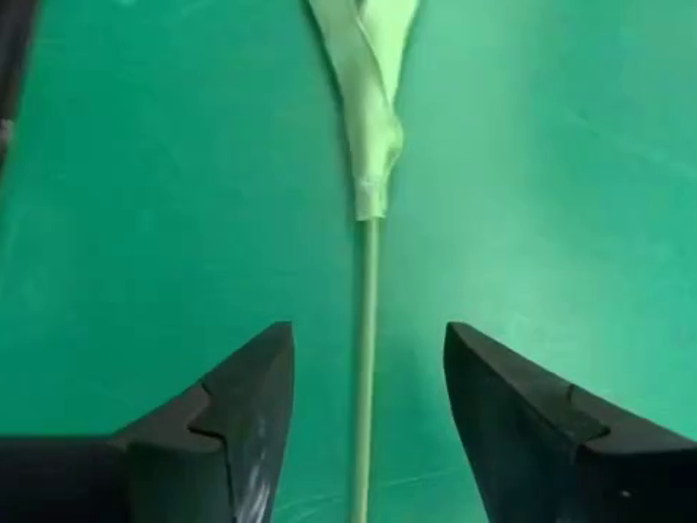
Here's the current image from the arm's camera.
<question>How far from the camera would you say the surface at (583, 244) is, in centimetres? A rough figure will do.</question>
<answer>14 cm from the camera.</answer>
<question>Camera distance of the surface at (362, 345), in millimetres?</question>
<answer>I'd estimate 131 mm.</answer>
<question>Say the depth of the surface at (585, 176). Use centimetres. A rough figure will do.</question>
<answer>I'd estimate 14 cm.</answer>
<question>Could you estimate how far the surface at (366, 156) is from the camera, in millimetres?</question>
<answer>Close to 136 mm.</answer>
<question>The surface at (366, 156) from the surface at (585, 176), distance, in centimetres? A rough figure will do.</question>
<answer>I'd say 7 cm.</answer>
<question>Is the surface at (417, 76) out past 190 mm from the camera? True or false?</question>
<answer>false</answer>
